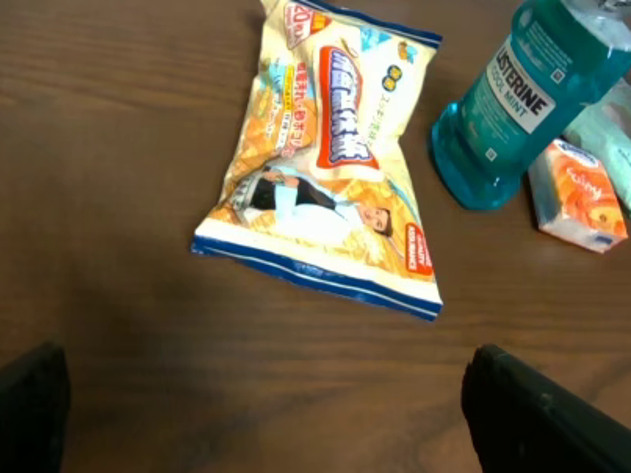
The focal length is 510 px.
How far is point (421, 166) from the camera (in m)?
0.354
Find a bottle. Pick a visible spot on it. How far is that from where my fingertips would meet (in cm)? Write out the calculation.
Where the fingertips would meet: at (258, 371), depth ~ 9.5 cm
Bottle: at (567, 52), depth ~ 26.1 cm
Forward = object depth - fingertip depth = 26.1 - 9.5 = 16.6 cm
Right of the fingertips ~ 15.9 cm
Down from the fingertips ~ -10.6 cm
Total distance = sqrt(forward**2 + right**2 + down**2) = sqrt(16.6**2 + 15.9**2 + (-10.6)**2) = 25.3 cm
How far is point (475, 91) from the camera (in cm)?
33.0
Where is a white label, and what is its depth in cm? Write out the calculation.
Position in the image: (526, 102)
Edge pixels: (498, 101), (530, 78)
Size in the image = sqrt((530 - 498)**2 + (101 - 78)**2) = 39 px
Physical size ~ 2.1 cm
Depth = focal length * physical size / size in the image = 510 * 2.1 / 39 = 27.5 cm
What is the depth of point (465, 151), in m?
0.332
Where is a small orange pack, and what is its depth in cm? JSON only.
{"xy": [578, 209], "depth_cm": 32.9}
